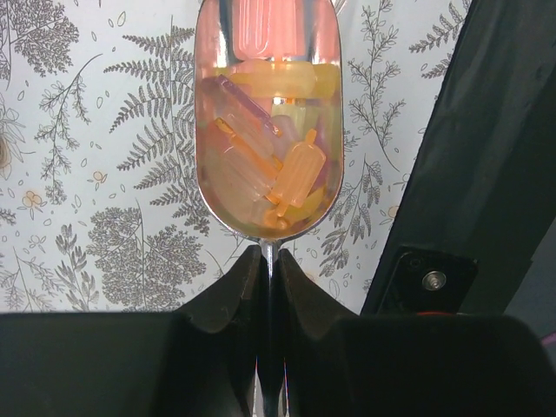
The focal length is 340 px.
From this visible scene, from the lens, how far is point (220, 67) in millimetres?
124

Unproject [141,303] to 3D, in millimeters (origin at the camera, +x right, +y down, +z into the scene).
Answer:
(-126, 89, 328)

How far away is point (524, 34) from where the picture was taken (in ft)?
0.71

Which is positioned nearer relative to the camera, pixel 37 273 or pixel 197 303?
pixel 197 303

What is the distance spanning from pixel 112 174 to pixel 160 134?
54 millimetres

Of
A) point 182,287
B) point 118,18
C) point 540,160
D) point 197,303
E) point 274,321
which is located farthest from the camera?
point 182,287

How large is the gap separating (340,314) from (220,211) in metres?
0.07

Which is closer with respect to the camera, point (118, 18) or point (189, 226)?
point (118, 18)

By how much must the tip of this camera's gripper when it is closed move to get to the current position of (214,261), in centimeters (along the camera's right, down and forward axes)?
(-4.9, 2.6, 15.3)

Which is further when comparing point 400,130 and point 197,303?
point 400,130

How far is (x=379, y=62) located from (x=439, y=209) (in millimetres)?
123

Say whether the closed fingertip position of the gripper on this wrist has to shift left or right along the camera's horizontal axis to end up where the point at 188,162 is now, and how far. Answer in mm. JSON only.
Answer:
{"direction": "left", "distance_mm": 62}

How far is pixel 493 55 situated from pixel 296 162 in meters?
0.19

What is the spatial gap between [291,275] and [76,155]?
236 millimetres

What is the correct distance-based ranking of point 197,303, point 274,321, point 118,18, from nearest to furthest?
point 197,303
point 274,321
point 118,18

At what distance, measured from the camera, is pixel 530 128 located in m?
0.24

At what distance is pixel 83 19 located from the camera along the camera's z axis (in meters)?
0.23

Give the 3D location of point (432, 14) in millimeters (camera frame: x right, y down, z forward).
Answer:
(102, -126, 214)

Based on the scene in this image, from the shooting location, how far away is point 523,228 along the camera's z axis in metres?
0.27

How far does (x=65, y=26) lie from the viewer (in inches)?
9.01

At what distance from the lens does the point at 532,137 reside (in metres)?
0.24

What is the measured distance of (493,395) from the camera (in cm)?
3.0

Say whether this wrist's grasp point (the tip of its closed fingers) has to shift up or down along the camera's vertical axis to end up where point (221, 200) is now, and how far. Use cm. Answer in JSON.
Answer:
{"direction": "up", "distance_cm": 2.2}

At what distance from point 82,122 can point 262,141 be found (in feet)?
0.64

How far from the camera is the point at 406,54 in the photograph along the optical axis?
0.737ft

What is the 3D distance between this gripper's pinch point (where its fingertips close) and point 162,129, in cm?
15.5

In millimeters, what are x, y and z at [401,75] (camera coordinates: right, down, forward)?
(89, -93, 230)
